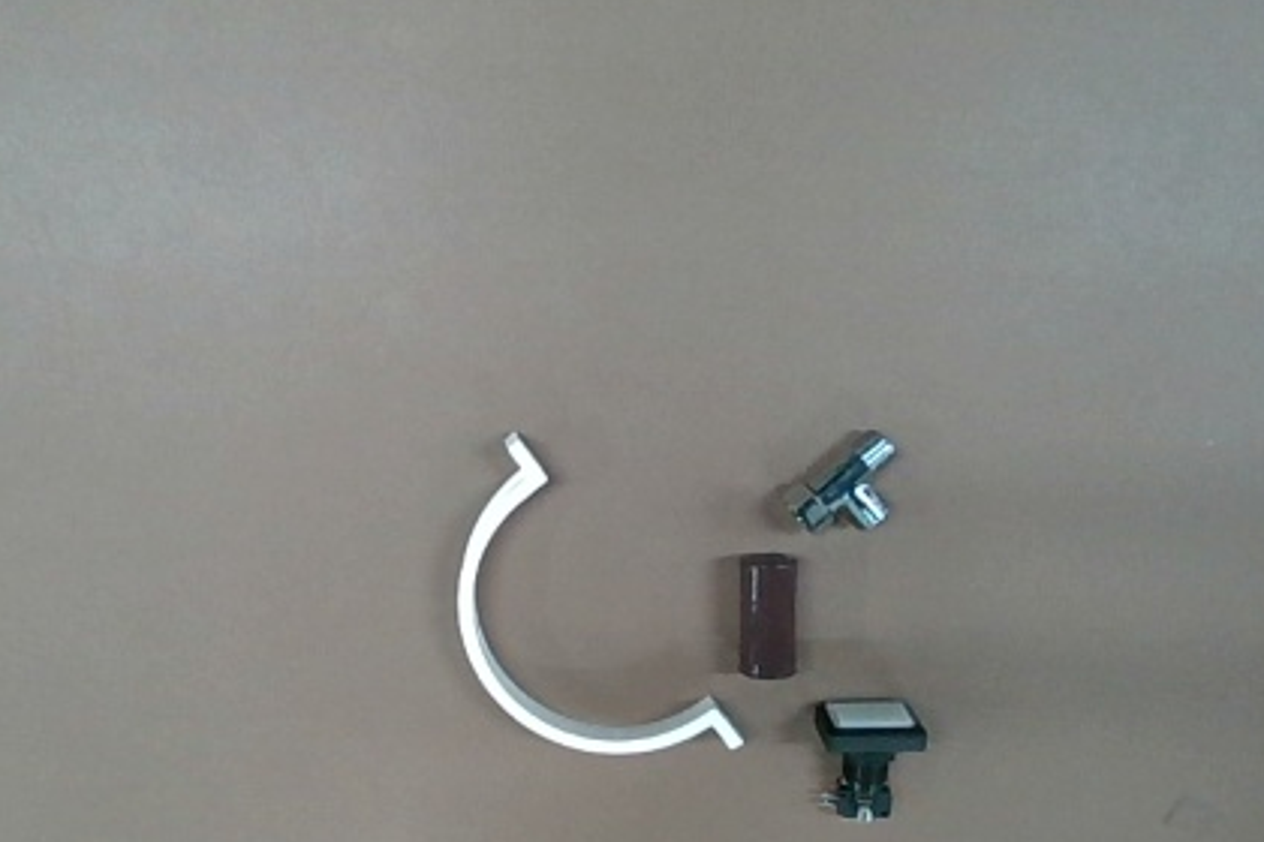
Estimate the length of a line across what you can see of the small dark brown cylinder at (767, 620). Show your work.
Real size ≈ 6.4 cm
Edge pixels: (767, 554), (767, 678)
Size in the image = 678 − 554 = 124 px
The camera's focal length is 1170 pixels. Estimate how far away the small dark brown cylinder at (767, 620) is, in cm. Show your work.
Distance = focal length × real size ÷ size in the image = 1170 × 6.4 ÷ 124 = 60.4 cm
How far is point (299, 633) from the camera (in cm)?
63.2
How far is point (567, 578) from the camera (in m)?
0.620
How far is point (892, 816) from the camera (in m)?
0.637
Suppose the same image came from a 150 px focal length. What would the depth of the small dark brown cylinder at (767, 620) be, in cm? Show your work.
Distance = focal length × real size ÷ size in the image = 150 × 6.4 ÷ 124 = 7.7 cm
